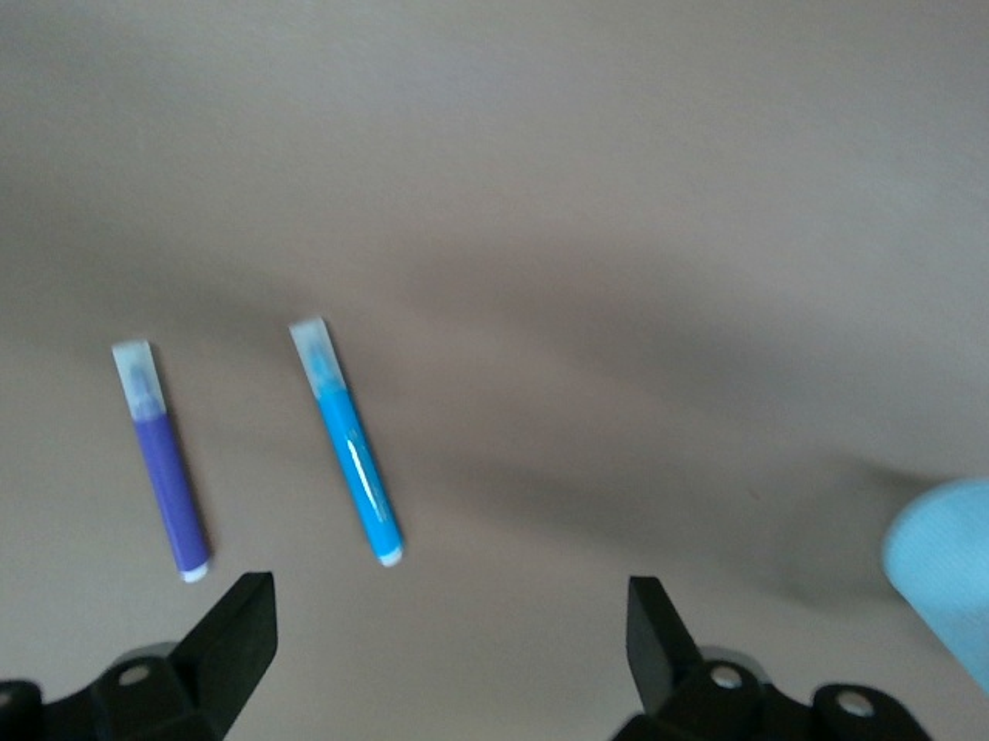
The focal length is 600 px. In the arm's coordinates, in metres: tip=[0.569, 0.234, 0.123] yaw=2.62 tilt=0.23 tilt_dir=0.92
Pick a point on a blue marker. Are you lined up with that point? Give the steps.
Blue marker: pixel (311, 335)
Spot straight below the gripper: (480, 403)
Error right in the picture ≈ -0.076 m
Error up in the picture ≈ 0.037 m
Picture right, in the arm's axes = (cos(yaw), sin(yaw)) = (cos(2.62), sin(2.62)) = (-0.867, 0.498)
Picture up, in the arm's axes = (-sin(yaw), cos(yaw)) = (-0.498, -0.867)
Move = error right * picture right + error up * picture up = -0.076 * (-0.867, 0.498) + 0.037 * (-0.498, -0.867) = (0.047, -0.070) m
Goal = tip + move = (0.569, 0.234) + (0.047, -0.070) = (0.616, 0.164) m
Distance to move = sqrt(0.047^2 + (-0.070)^2) = 0.084 m
Lined up (within 0.02 m)? 0.084 >= 0.02, so no
